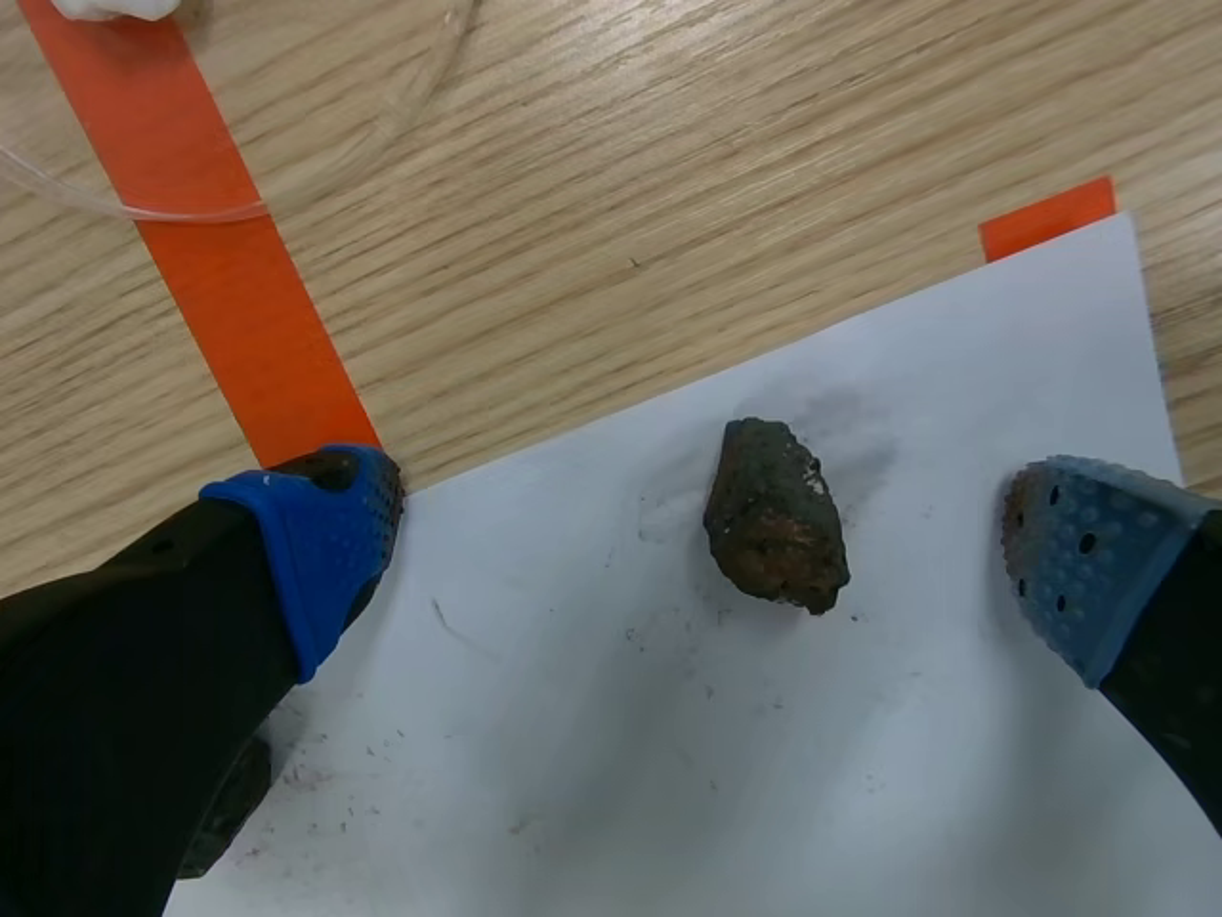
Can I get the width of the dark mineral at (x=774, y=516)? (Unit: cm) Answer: 1.8 cm.
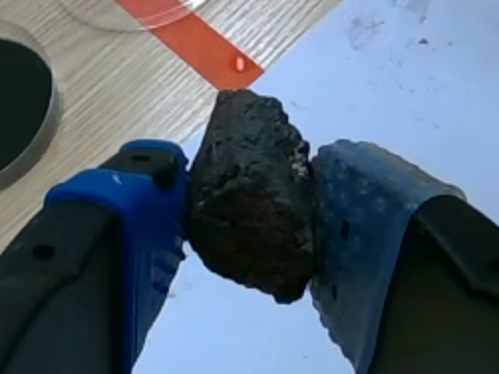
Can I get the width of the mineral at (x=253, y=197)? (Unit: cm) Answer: 2.3 cm.
